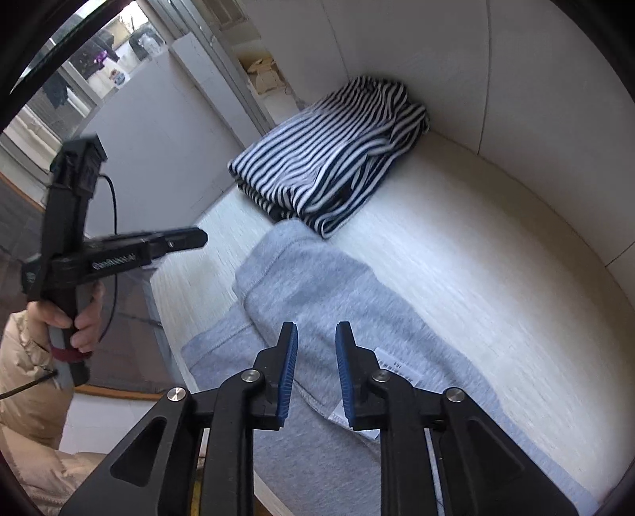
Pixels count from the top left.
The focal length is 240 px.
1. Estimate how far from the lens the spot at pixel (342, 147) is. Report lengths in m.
0.222 meters.
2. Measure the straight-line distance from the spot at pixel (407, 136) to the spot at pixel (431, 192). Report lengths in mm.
73 millimeters.
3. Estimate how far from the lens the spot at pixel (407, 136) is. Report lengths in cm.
23.4 centimeters.
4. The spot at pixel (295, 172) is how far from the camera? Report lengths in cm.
23.7 centimeters.
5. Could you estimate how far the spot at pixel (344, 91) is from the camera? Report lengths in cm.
26.5 centimeters.
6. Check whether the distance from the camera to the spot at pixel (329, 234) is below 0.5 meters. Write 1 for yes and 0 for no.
1
